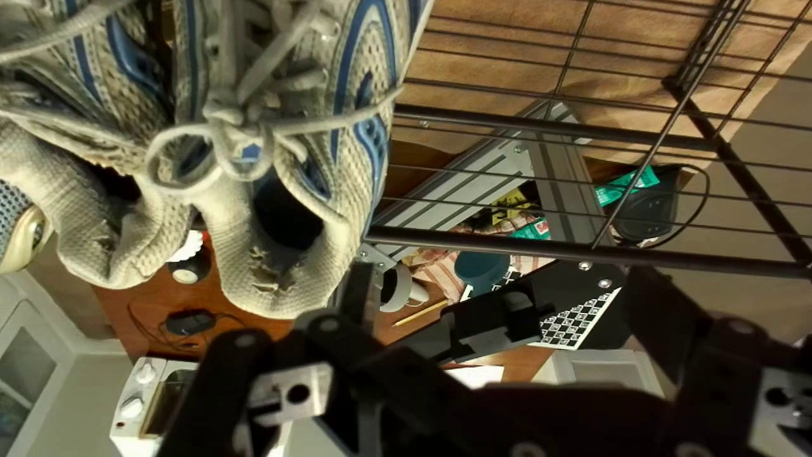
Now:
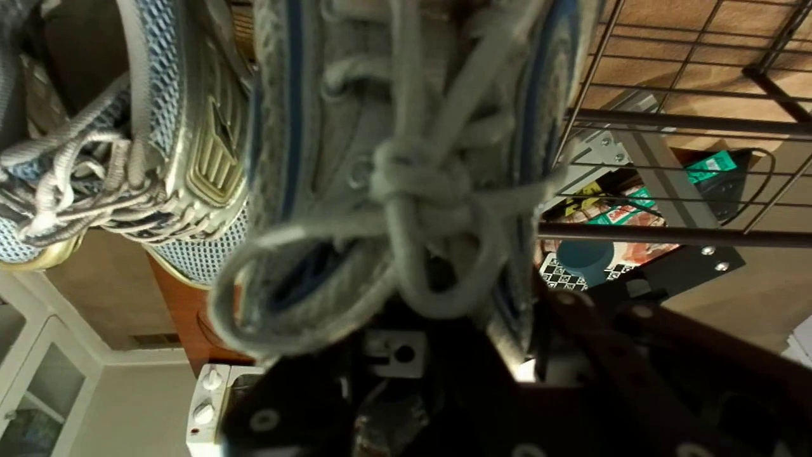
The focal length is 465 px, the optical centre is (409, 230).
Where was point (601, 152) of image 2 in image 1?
[514, 160]
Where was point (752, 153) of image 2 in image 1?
[681, 170]
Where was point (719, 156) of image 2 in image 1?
[642, 170]
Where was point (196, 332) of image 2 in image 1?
[131, 325]
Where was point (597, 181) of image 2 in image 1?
[520, 190]
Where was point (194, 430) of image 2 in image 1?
[119, 424]
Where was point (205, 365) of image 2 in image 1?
[141, 358]
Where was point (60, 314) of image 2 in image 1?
[32, 299]
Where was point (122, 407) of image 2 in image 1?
[91, 396]
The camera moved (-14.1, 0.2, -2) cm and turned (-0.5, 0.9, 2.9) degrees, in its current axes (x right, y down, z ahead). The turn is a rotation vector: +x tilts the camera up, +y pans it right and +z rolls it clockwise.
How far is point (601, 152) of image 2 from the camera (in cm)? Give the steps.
In image 1: (514, 160)
Lens distortion: small
Corrected for the turn = (514, 160) rotated by (0.5, -0.9, -2.9) degrees = (503, 151)
Disparity in x = 503 − 601 = -98 px
Pixels from centre = 503 − 409 = 94 px
Depth = (focal length × move right − pixels from centre × move ahead) / disparity = (465 × (-14.1) − 94 × (-2)) / (-98) = (-6556.5 − (-188)) / (-98) = -6368.5 / (-98) = 65.0 cm
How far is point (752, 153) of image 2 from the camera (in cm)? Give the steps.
In image 1: (681, 170)
Lens distortion: small
Corrected for the turn = (681, 170) rotated by (0.5, -0.9, -2.9) degrees = (668, 153)
Disparity in x = 668 − 752 = -84 px
Pixels from centre = 668 − 409 = 259 px
Depth = (focal length × move right − pixels from centre × move ahead) / disparity = (465 × (-14.1) − 259 × (-2)) / (-84) = (-6556.5 − (-518)) / (-84) = -6038.5 / (-84) = 71.9 cm
